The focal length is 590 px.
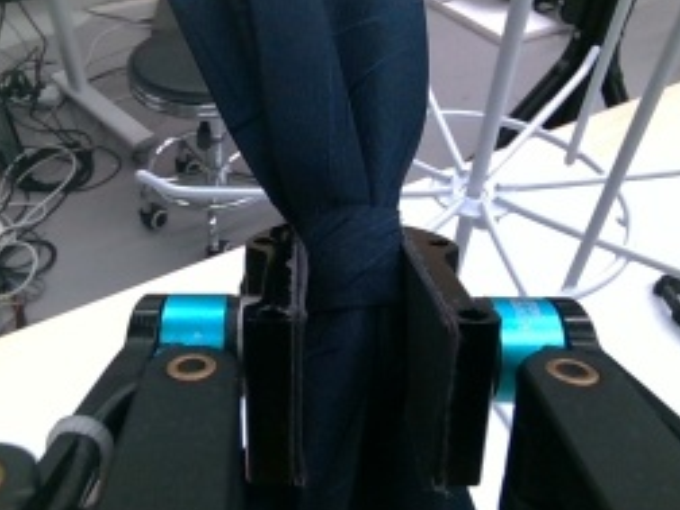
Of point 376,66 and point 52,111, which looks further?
point 52,111

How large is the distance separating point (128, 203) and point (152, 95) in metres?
0.479

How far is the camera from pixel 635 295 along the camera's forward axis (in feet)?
1.474

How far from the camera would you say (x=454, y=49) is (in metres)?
2.116

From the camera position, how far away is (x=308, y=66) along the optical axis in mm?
76

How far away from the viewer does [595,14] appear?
1.395m

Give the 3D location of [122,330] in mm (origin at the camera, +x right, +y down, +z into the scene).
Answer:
(-158, 55, 415)

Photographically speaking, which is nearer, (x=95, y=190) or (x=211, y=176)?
(x=211, y=176)

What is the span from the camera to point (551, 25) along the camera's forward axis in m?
2.212

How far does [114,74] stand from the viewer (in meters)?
1.898

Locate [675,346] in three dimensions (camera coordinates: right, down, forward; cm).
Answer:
(22.8, 6.2, 41.8)

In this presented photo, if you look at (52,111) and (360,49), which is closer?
(360,49)

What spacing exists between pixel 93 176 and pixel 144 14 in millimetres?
1040

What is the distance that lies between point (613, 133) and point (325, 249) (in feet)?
2.048

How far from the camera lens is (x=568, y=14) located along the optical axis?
212.0 centimetres

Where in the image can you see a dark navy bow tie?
[314,101]

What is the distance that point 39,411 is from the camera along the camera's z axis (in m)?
0.363

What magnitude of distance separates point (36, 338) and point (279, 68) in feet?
1.319
